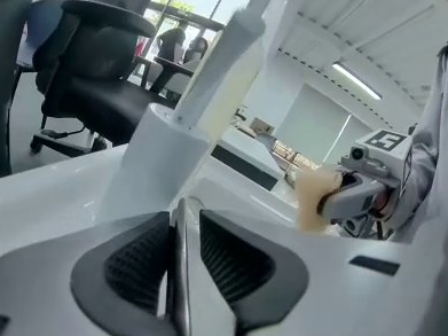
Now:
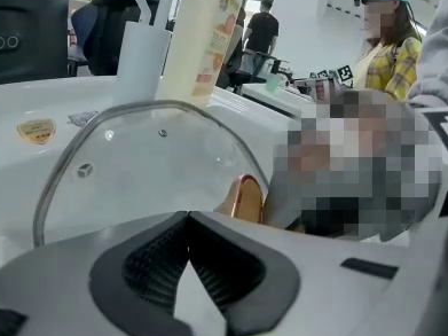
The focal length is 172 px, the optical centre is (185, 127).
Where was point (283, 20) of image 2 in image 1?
hidden
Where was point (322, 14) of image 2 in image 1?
[272, 56]
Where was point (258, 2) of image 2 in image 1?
[216, 34]
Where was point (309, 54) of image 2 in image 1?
[254, 89]
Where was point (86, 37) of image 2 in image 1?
[42, 41]
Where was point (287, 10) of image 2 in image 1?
hidden
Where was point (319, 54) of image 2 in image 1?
[261, 92]
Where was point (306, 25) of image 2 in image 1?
hidden
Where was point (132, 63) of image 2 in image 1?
[150, 181]
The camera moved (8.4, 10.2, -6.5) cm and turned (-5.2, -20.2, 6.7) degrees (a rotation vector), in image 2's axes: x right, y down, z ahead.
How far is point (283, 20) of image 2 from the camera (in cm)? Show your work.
In image 1: hidden, so can't triangulate
Estimated depth ~ 356.7 cm
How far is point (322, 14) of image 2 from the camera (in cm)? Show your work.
In image 1: (272, 56)
Lens distortion: too large to triangulate
Estimated depth ~ 297.6 cm
